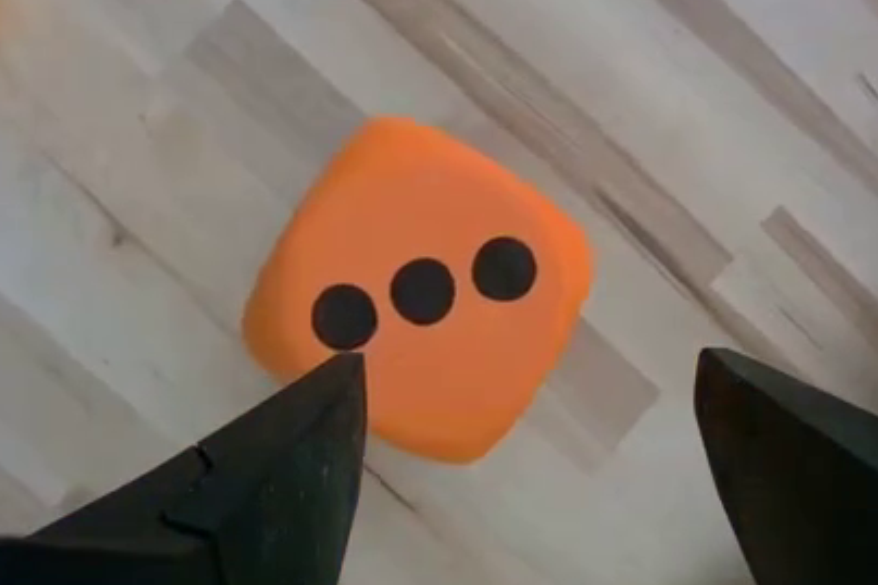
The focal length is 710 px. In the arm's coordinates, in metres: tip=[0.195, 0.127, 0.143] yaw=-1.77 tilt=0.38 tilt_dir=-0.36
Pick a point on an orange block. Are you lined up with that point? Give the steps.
Orange block: at (424, 275)
Where the gripper would land: (501, 343)
Error right in the image ≈ -0.020 m
Error up in the image ≈ 0.018 m
Image right, in the arm's axes = (cos(yaw), sin(yaw)) = (cos(-1.77), sin(-1.77)) = (-0.198, -0.980)
Image up, in the arm's axes = (-sin(yaw), cos(yaw)) = (0.980, -0.198)
Move = error right × image right + error up × image up = -0.020 × (-0.198, -0.980) + 0.018 × (0.980, -0.198) = (0.022, 0.016) m
New position = tip + move = (0.195, 0.127) + (0.022, 0.016) = (0.217, 0.143) m
Length of the move = √(0.022² + 0.016²) = 0.027 m
Lined up (within 0.02 m)? 0.027 ≥ 0.02, so no
